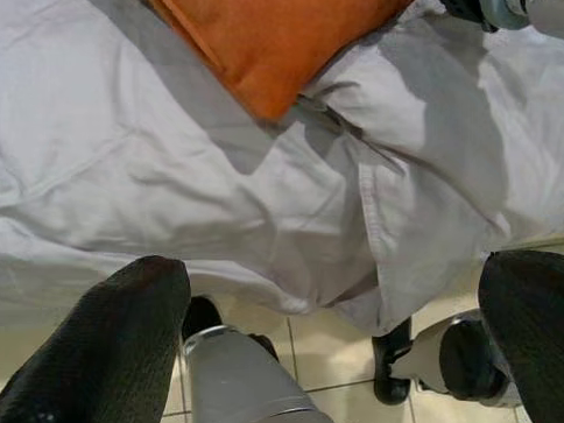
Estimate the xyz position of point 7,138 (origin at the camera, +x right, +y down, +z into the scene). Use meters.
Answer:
(-0.190, -0.051, 0.337)

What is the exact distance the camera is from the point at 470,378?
456 mm

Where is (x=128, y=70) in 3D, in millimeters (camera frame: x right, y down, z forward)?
(-111, -102, 352)

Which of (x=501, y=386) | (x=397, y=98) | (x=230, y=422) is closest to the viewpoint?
(x=230, y=422)

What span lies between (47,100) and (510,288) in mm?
340

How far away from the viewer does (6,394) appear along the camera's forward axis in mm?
61

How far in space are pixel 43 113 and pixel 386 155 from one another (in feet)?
0.812

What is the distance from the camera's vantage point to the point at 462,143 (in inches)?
12.96

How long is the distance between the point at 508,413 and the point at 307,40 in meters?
0.797

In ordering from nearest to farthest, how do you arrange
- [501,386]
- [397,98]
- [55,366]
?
[55,366] → [397,98] → [501,386]

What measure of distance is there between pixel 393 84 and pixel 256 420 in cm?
24.3

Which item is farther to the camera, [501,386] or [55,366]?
[501,386]

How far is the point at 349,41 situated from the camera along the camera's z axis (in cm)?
33.5

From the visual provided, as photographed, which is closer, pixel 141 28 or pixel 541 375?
pixel 541 375

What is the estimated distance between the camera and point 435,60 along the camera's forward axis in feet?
1.145

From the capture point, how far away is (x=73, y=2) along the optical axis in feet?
1.162

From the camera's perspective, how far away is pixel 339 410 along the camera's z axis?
77.6 centimetres

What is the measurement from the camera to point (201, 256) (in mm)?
417

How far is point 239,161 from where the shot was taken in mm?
362

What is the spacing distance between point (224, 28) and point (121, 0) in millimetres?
103

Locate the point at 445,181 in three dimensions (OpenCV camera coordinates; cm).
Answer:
(12.0, -2.2, 34.3)

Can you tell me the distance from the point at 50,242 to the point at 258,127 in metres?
0.181

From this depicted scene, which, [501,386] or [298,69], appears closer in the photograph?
[298,69]
